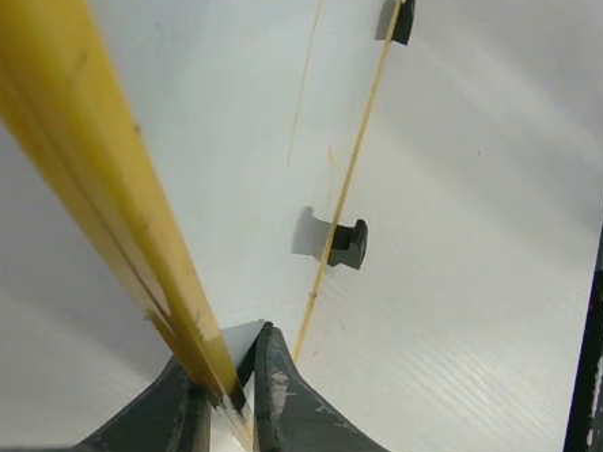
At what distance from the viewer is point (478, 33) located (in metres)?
0.447

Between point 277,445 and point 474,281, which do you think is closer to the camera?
point 277,445

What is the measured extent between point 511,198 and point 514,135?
0.172 ft

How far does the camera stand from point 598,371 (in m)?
0.420

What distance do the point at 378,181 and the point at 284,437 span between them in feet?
0.894

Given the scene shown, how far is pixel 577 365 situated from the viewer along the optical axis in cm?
41.1

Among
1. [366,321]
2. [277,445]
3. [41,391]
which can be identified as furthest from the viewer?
[366,321]

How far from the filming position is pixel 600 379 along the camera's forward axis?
0.420 meters

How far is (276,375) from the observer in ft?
0.347

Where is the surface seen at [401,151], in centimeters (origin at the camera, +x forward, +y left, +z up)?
(36.1, -5.8, 4.4)

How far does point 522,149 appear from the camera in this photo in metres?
0.439

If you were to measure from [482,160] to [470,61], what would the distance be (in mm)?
75

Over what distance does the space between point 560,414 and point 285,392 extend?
34.6cm

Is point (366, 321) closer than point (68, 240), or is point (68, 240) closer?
point (68, 240)

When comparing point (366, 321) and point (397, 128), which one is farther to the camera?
point (397, 128)

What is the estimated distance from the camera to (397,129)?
364mm

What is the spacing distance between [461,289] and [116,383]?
21.8cm

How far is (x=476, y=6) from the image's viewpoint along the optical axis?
45.5 centimetres

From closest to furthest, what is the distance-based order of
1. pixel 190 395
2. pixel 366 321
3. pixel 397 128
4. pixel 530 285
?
1. pixel 190 395
2. pixel 366 321
3. pixel 397 128
4. pixel 530 285

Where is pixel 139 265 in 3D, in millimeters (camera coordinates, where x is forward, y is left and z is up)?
(71, 20, -5)

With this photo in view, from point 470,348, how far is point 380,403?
80mm

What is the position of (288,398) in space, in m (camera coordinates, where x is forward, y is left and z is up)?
(0.095, 0.002, -0.028)

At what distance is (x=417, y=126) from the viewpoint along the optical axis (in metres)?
0.376
